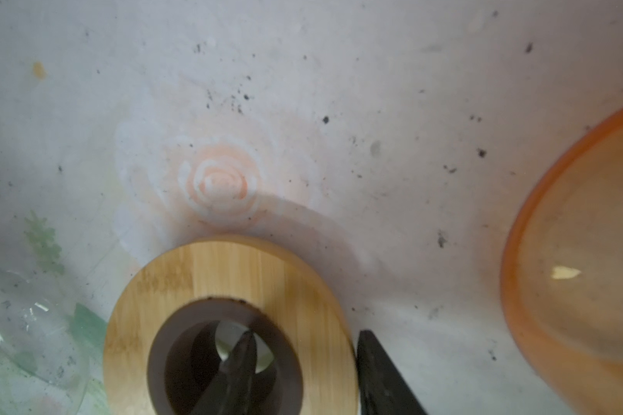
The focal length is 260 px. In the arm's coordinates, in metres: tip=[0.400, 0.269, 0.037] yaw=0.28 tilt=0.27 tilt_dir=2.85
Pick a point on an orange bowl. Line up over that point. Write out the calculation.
Orange bowl: pixel (605, 232)
Where the gripper would land: (304, 345)
Error right in the image ~ 0.093 m
Error up in the image ~ 0.042 m
Image right, in the arm's axes = (cos(yaw), sin(yaw)) = (cos(0.28), sin(0.28)) = (0.961, 0.276)
Image up, in the arm's axes = (-sin(yaw), cos(yaw)) = (-0.276, 0.961)
Move = error right * image right + error up * image up = 0.093 * (0.961, 0.276) + 0.042 * (-0.276, 0.961) = (0.078, 0.066) m
New position = tip + move = (0.400, 0.269) + (0.078, 0.066) = (0.478, 0.335) m
Distance to move = sqrt(0.078**2 + 0.066**2) = 0.102 m
Already lined up (within 0.02 m)? 0.102 >= 0.02, so no
